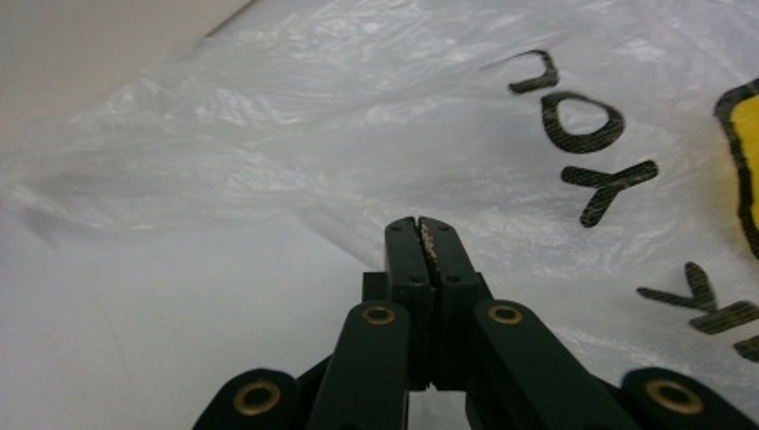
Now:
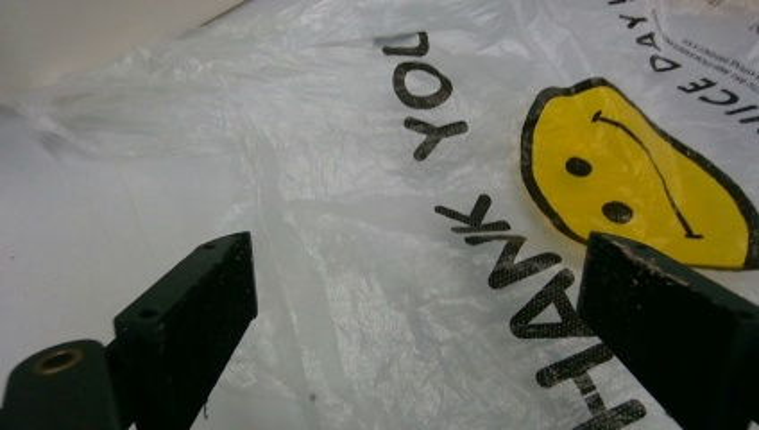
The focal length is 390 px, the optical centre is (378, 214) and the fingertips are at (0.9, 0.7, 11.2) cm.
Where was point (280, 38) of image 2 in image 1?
[324, 44]
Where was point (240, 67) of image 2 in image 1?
[292, 96]
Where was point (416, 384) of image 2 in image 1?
out of view
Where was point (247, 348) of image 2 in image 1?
out of view
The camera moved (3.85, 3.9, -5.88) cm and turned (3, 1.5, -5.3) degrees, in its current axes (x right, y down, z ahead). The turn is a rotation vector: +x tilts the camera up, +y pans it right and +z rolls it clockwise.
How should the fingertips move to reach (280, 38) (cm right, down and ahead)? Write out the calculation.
Same point in image 1: (324, 44)
Lens distortion: small
With the camera's turn undone = (324, 44) rotated by (-3, -1.5, 5.3) degrees = (330, 63)
Parallax in x = 330 - 280 = 50 px
Pixels from centre = 330 - 378 = -48 px
Depth = (focal length × move right - pixels from centre × move ahead) / parallax = (390 × 3.85 - (-48) × (-5.88)) / 50 = (1501.5 - 282.24) / 50 = 1219.26 / 50 = 24.4 cm
Right of the camera = (x - centre x) × depth / focal length = (280 - 378) × 24.4 / 390 = -6.1 cm
Down from the camera = (y - centre y) × depth / focal length = (38 - 214) × 24.4 / 390 = -11.0 cm
From the fingertips = (right, down, depth) - fingertips = (-6.1, -11.0, 24.4) - (0.9, 0.7, 11.2) = (-7.0, -11.7, 13.2) cm
Between the fingers? no
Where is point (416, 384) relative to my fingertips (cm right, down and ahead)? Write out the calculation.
Same point in image 1: out of view, so can't triangulate
Estimated depth ≈ 13.6 cm
Right of the camera = (x - centre x) × depth / focal length = (416 - 378) × 13.6 / 390 = 1.3 cm
Down from the camera = (y - centre y) × depth / focal length = (384 - 214) × 13.6 / 390 = 5.9 cm
From the fingertips = (right, down, depth) - fingertips = (1.3, 5.9, 13.6) - (0.9, 0.7, 11.2) = (0.4, 5.2, 2.4) cm
Between the fingers? no
